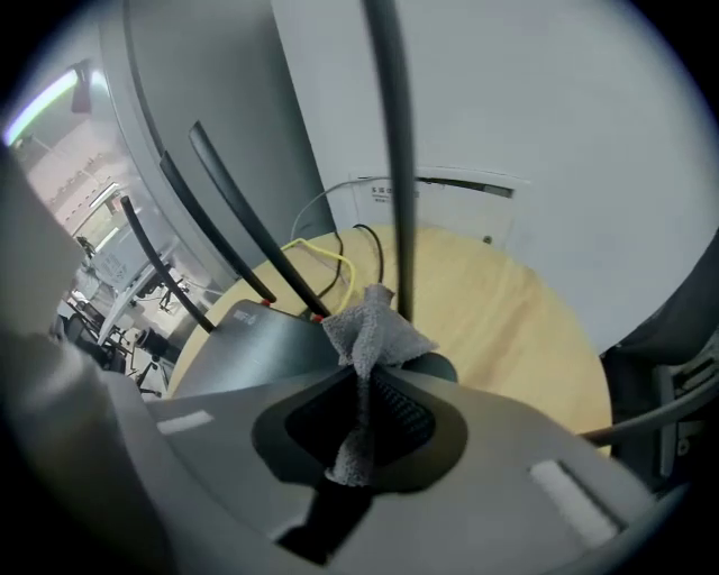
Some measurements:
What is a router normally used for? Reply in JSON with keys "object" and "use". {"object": "router", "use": "connecting devices to a network and the internet"}
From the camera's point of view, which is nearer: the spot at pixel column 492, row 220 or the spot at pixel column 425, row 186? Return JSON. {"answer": "spot at pixel column 492, row 220"}
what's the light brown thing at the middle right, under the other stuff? It's a round wooden tabletop.
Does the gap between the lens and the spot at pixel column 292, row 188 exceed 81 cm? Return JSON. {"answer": false}
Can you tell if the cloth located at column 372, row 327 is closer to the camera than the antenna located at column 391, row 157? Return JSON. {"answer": false}
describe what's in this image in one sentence A fisheye view from a gripper holding a piece of grey cloth over a black router with upright antennas on a round wooden table, with a cluttered workspace in the background at left.
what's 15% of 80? It's 12
